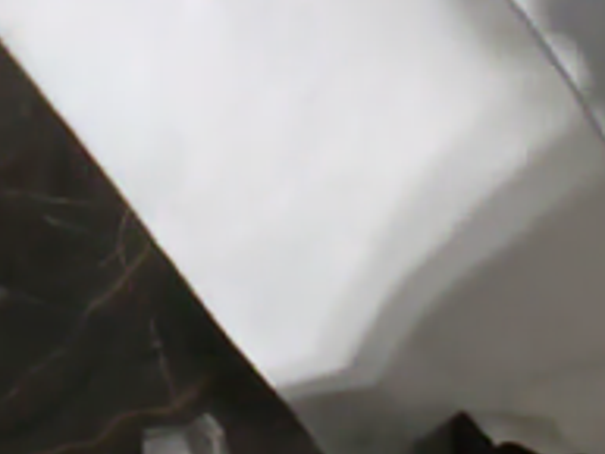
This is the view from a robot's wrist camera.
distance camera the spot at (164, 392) around 32.5cm
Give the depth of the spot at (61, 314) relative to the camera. around 32.0cm
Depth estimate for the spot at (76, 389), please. around 32.6cm
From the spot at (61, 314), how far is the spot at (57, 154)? around 3.8cm
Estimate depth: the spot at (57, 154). around 30.8cm
